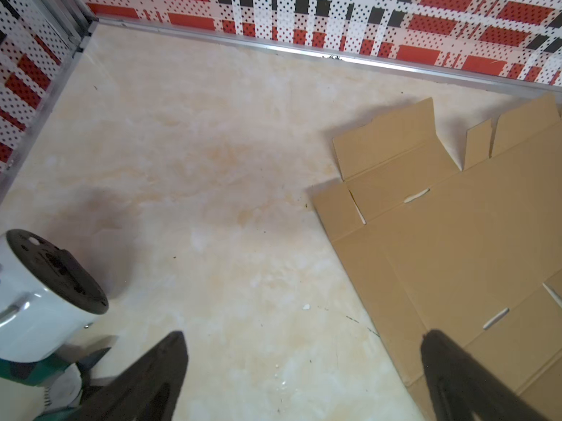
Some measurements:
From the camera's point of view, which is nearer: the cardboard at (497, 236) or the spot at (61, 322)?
spot at (61, 322)

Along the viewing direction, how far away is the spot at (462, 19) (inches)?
12.9

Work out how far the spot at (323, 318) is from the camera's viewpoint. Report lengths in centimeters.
24.4

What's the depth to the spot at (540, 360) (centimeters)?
22.9

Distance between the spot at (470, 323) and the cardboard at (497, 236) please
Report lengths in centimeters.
10.6

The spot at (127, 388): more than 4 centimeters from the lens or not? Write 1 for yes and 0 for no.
1

